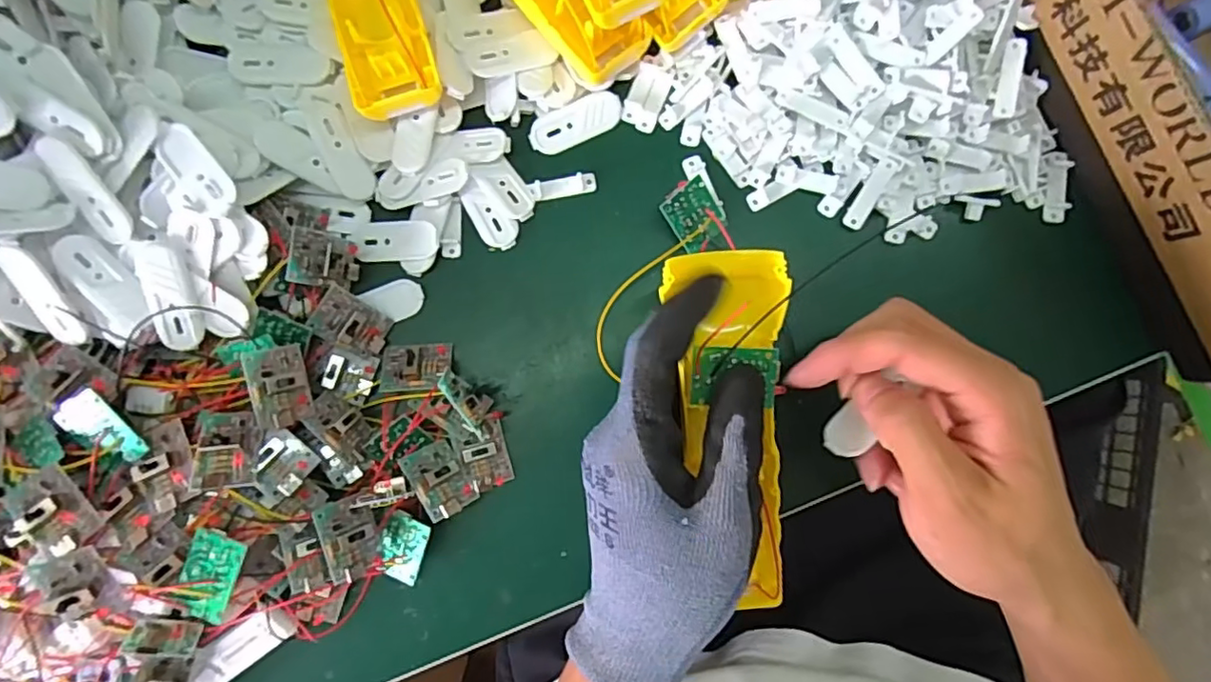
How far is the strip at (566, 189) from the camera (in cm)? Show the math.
Opposite edges: (530, 193), (596, 180)
Actual size ≈ 3.5 cm
Size in the image = √((596 - 530)² + (193 - 180)²) = 67 px
Focal length ≈ 610 px
Distance = focal length × actual size / size in the image = 610 × 3.5 / 67 = 31.9 cm
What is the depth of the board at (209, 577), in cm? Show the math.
Opposite edges: (224, 532), (194, 618)
Actual size ≈ 3.9 cm
Size in the image = √((224 - 194)² + (618 - 532)²) = 91 px
Distance = focal length × actual size / size in the image = 610 × 3.9 / 91 = 26.1 cm
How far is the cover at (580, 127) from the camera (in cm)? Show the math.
Opposite edges: (530, 143), (621, 102)
Actual size ≈ 5.2 cm
Size in the image = √((621 - 530)² + (143 - 102)²) = 100 px
Distance = focal length × actual size / size in the image = 610 × 5.2 / 100 = 31.7 cm
